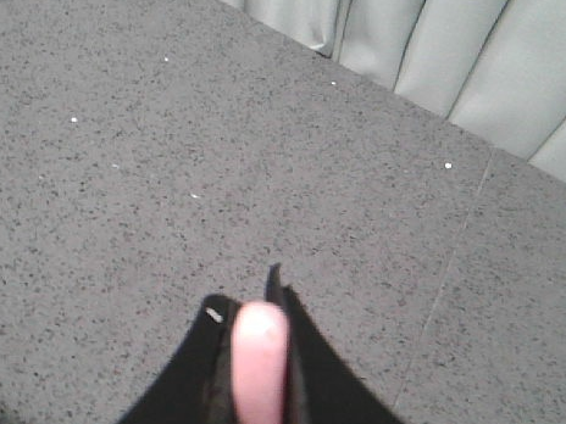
the point at <111, 396> observed depth	279 millimeters.
the point at <364, 294> farther than the point at <4, 345> by	80 millimeters.
the point at <512, 275> depth estimate	402 millimeters.
depth to the point at <467, 141>	476 millimeters.
straight-line distance the point at <512, 275> to the point at <550, 89>	137 millimeters.
the point at <226, 133> distance from lens	407 millimeters.
depth reading for the point at <550, 89>	434 millimeters.
